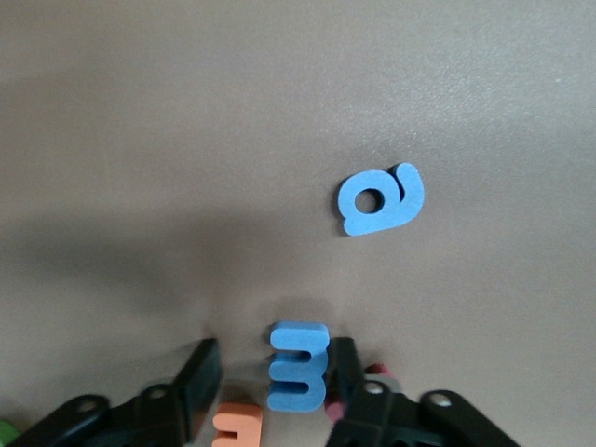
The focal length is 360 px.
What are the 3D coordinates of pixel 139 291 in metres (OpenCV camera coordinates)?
(-0.068, 0.028, 0.151)

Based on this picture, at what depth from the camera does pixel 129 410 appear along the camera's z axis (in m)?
0.11

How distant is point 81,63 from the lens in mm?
138

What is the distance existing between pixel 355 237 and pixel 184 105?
0.09 meters

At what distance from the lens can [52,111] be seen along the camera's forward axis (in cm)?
14.1

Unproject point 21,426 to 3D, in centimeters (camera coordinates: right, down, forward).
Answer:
(-12.4, 9.0, 15.9)

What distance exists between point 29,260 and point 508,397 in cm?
21.4

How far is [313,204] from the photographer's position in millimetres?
146

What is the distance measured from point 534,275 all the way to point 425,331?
0.168ft

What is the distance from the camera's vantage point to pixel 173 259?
5.86 inches

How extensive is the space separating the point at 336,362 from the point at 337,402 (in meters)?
0.02

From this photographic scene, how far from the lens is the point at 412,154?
0.471 ft

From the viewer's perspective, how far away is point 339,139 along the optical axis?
143 millimetres

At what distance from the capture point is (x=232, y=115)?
0.463 feet

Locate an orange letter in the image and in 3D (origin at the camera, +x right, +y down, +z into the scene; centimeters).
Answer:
(237, 423), at (-2.6, 8.3, 15.0)
